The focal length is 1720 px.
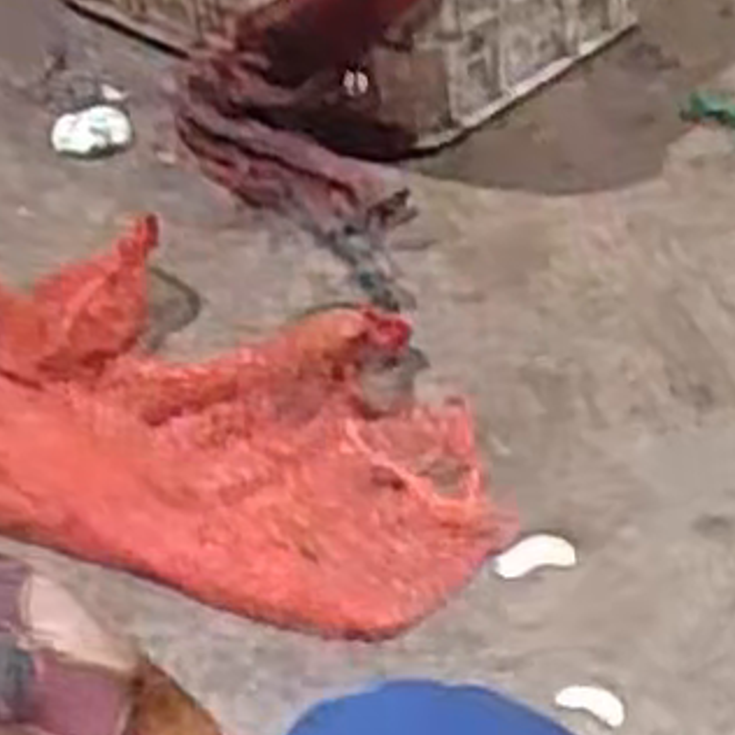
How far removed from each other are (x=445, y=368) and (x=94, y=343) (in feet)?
0.819

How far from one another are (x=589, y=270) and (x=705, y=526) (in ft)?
1.020

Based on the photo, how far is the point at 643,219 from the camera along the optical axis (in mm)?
1400

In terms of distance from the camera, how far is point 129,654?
0.329m

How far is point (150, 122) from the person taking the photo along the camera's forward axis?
1.533 metres

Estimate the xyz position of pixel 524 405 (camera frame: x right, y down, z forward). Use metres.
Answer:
(0.113, 0.028, 1.233)

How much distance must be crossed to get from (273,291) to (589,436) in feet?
1.054

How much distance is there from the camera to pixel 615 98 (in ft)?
4.793

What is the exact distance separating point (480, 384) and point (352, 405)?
0.104 metres

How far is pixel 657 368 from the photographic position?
1233 mm

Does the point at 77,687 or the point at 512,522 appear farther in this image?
the point at 512,522

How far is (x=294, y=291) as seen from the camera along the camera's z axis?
4.581 feet

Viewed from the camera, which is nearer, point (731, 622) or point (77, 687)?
point (77, 687)

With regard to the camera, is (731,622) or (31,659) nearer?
(31,659)

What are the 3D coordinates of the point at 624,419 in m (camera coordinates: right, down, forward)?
(0.182, 0.037, 1.211)

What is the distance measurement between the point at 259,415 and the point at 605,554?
26.2 cm

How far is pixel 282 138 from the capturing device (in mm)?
1462

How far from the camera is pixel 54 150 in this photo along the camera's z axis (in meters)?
1.553

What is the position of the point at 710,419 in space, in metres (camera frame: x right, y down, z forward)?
(0.240, 0.037, 1.190)

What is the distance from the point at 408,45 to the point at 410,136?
0.291 feet

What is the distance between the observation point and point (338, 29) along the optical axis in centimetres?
145.1
